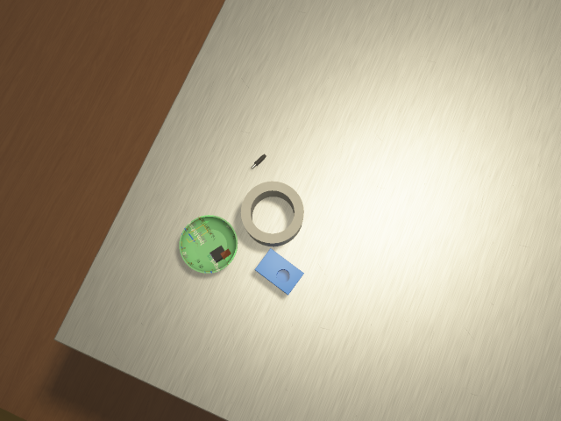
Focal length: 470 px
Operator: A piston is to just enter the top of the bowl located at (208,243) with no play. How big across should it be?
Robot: 10 cm
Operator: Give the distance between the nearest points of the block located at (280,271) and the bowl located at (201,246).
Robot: 4 cm
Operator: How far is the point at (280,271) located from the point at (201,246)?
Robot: 15 cm
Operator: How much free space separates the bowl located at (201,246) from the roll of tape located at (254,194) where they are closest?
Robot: 2 cm
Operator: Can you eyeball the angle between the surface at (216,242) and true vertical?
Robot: 90°
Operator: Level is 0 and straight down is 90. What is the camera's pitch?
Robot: 79°
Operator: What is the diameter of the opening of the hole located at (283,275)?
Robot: 2 cm
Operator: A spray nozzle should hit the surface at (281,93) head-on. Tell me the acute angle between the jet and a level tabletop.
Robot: 90°
